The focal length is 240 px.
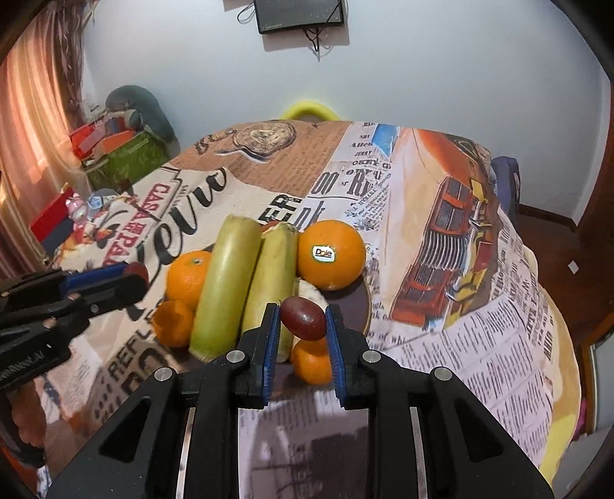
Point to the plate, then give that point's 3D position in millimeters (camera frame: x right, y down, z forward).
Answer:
(355, 294), at (52, 37, 214)

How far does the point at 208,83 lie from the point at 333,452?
59.33 inches

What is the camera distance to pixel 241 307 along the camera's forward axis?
167 millimetres

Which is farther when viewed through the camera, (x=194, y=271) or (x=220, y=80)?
(x=220, y=80)

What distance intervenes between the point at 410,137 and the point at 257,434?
48.9 centimetres

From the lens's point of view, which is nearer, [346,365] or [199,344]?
[346,365]

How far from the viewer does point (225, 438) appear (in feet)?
0.15

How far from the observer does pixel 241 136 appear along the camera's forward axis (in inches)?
17.02

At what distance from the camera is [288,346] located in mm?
161

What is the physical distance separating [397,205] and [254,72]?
1148 mm

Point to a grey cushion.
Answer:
[151, 110]

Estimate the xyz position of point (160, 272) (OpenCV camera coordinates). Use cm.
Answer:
(-17.5, 2.3, 26.1)

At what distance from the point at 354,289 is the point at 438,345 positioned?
0.10m

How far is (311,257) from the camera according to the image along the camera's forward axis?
0.652 ft

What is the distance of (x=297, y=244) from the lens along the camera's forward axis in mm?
208

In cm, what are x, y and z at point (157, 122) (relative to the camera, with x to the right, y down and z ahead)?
(-87.8, -81.2, 110.5)

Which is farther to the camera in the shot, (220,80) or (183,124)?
(183,124)

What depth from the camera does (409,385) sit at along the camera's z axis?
6.5cm

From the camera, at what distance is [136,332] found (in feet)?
0.66

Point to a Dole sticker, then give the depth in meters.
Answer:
[330,253], 0.193 meters
